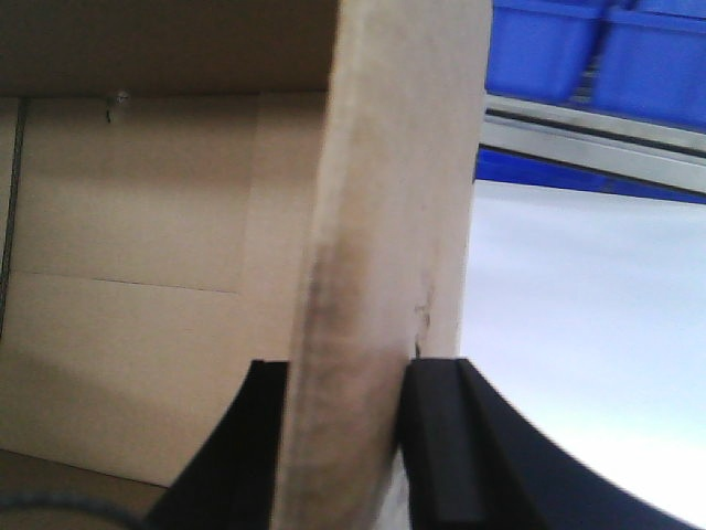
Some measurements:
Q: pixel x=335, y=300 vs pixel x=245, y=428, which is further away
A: pixel x=245, y=428
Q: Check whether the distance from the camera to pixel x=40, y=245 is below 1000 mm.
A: yes
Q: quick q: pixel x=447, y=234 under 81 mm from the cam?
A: no
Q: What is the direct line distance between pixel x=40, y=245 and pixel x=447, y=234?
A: ~361 mm
